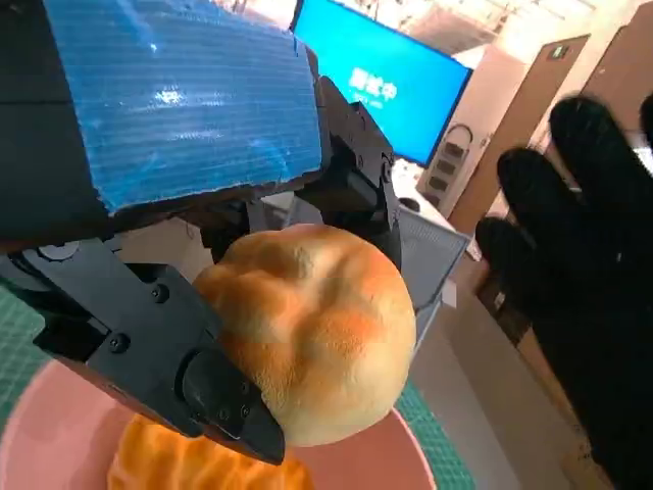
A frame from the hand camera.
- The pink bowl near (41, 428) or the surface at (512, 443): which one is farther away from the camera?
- The surface at (512, 443).
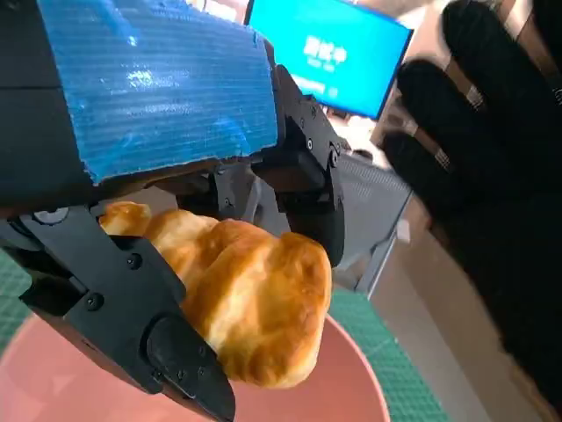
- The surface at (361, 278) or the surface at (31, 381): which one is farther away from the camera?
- The surface at (361, 278).
